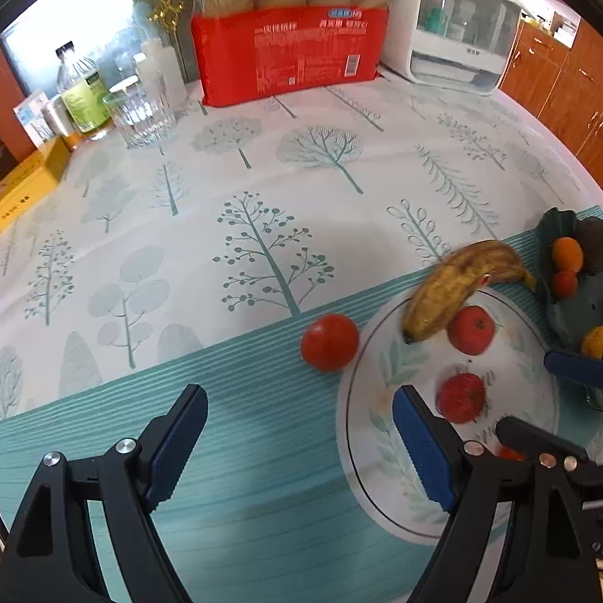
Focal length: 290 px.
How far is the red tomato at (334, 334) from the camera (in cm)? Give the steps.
True span ≈ 3.6 cm
Opposite edges: (316, 368), (344, 316)
Span in pixels = √((344 − 316)² + (368 − 316)²) = 59 px
Distance from the camera = focal length × true span / span in pixels = 290 × 3.6 / 59 = 17.7 cm
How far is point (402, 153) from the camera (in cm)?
26.5
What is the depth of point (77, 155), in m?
0.308
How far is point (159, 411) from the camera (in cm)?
17.4
